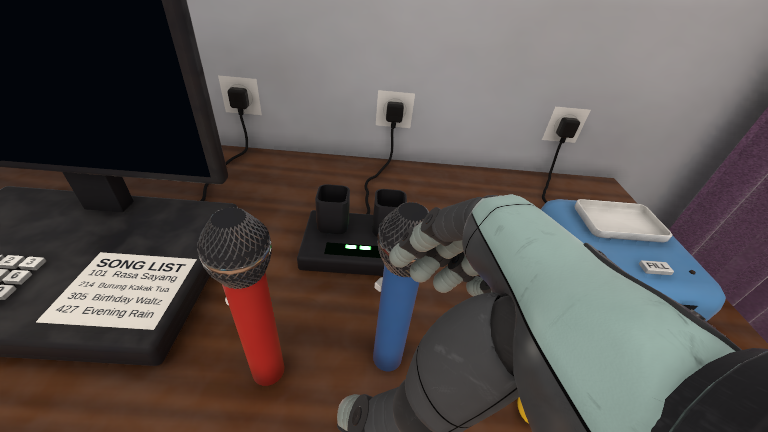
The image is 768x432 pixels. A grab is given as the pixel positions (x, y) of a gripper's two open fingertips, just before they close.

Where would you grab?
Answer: [[180, 246], [288, 260]]

